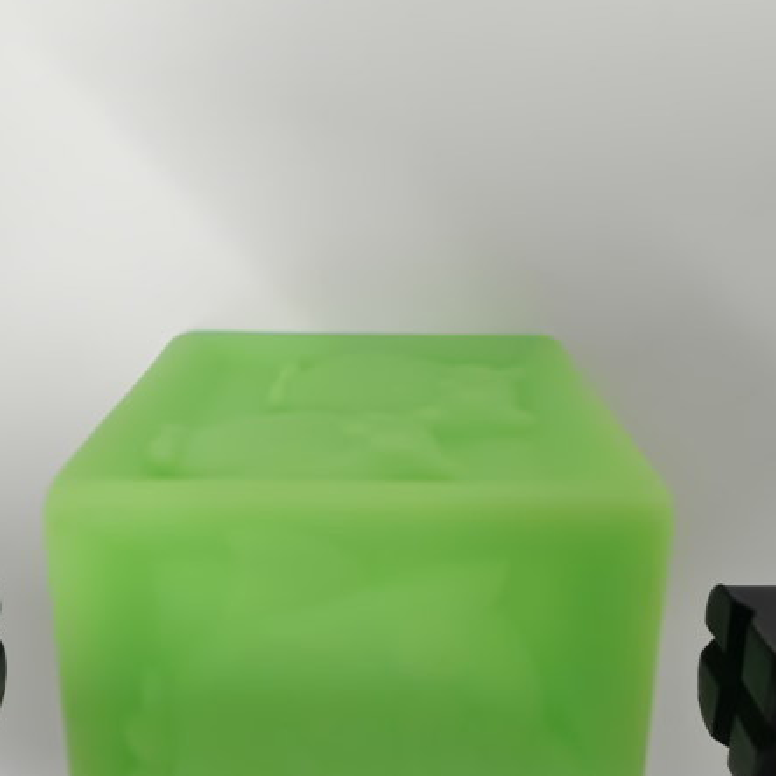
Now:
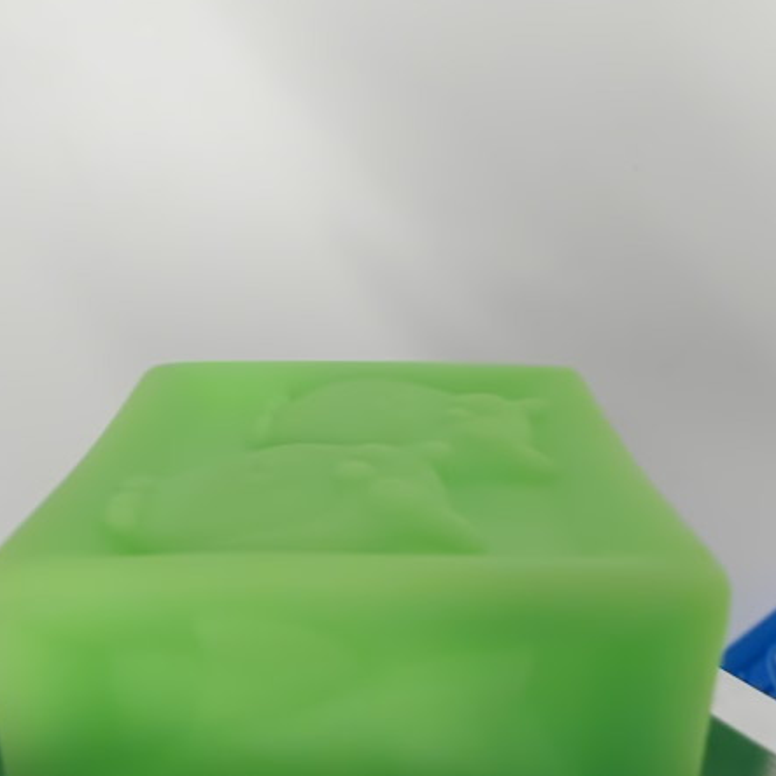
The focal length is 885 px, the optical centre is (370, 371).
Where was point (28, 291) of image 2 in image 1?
out of view
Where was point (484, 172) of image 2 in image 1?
[606, 207]
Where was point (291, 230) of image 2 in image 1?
[239, 314]
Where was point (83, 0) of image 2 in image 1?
out of view
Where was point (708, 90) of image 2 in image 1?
out of view
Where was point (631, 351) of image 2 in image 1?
out of view
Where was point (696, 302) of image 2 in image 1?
out of view
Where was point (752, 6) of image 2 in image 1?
out of view
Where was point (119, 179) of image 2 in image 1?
out of view
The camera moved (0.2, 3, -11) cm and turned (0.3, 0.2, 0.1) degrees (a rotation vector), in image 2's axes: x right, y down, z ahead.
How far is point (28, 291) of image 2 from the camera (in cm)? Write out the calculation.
Match in image 1: out of view, so can't triangulate
Estimated depth: about 23.9 cm
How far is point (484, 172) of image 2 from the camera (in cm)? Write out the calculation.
Match in image 1: (606, 207)
Lens distortion: small
With the camera's turn undone = (606, 207) rotated by (-0.3, -0.2, -0.1) degrees = (602, 212)
Shift in x = 602 - 484 = 118 px
Pixels from centre = 602 - 370 = 232 px
Depth = (focal length * move right - pixels from centre * move ahead) / shift = (885 * 0.2 - 232 * (-11)) / 118 = (177 - (-2552)) / 118 = 2729 / 118 = 23.1 cm
